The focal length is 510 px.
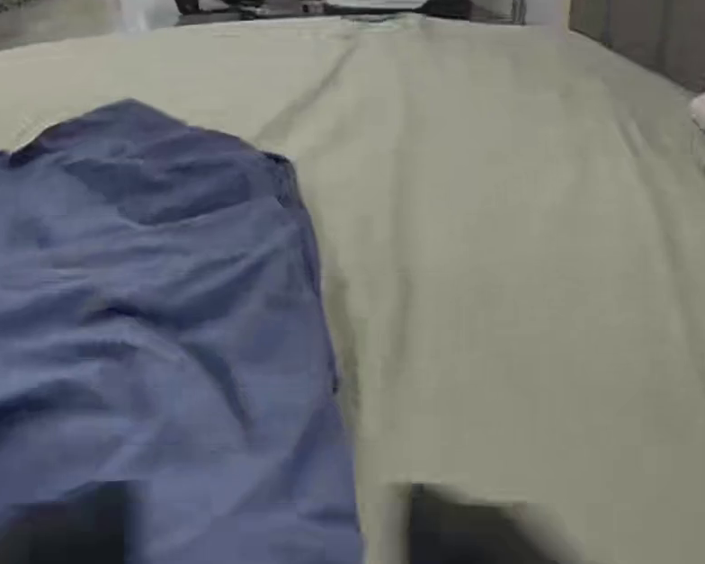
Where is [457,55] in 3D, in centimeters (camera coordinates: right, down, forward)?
(15.8, -32.0, 68.0)

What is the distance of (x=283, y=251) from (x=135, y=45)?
2.275ft

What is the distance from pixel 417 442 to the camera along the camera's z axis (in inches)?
7.90

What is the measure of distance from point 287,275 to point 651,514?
198mm

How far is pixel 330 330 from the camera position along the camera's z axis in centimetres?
24.6

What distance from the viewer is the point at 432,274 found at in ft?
0.93

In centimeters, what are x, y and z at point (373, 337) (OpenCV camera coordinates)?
(1.0, 2.7, 24.4)

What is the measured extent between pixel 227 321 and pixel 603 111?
20.41 inches

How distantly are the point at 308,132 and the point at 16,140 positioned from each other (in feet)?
0.96

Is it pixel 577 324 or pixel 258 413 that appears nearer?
pixel 258 413

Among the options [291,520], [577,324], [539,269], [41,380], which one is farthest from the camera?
[539,269]

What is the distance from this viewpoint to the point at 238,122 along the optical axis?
17.51 inches

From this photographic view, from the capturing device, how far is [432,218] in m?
0.33

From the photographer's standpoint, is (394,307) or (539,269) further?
(539,269)

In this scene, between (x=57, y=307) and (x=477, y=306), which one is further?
(x=477, y=306)

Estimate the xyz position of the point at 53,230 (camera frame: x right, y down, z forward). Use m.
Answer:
(-0.179, -0.031, 0.270)

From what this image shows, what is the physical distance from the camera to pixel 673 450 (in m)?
0.20

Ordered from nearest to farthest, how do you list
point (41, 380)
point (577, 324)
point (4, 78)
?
point (41, 380), point (577, 324), point (4, 78)

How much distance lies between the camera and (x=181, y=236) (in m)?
0.27

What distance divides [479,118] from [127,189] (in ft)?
1.10

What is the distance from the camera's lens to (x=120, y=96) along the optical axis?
1.679ft

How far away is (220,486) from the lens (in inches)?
6.37

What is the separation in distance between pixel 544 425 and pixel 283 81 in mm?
474
